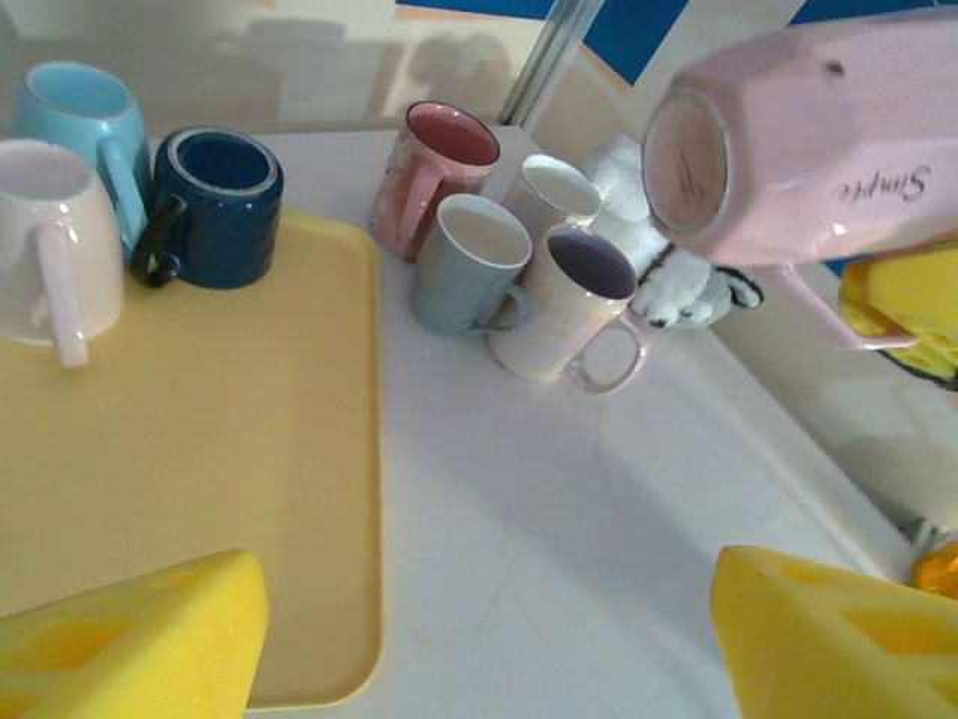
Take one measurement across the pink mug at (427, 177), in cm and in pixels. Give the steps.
Physical size ≈ 13.9 cm
Endpoints: (389, 249), (464, 112)
Size in pixels = √((464 − 389)² + (249 − 112)²) = 156 px
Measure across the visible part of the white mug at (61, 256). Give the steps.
Physical size ≈ 12.0 cm
Endpoints: (61, 147), (61, 361)
Size in pixels = 361 − 147 = 214 px
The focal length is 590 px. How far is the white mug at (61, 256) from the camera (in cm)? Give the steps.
Depth = focal length × physical size / size in pixels = 590 × 12.0 / 214 = 33.1 cm
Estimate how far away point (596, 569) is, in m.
0.436
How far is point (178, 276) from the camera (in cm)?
43.1
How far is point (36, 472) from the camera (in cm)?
31.9
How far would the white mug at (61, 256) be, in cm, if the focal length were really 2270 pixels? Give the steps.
Depth = focal length × physical size / size in pixels = 2270 × 12.0 / 214 = 127.3 cm
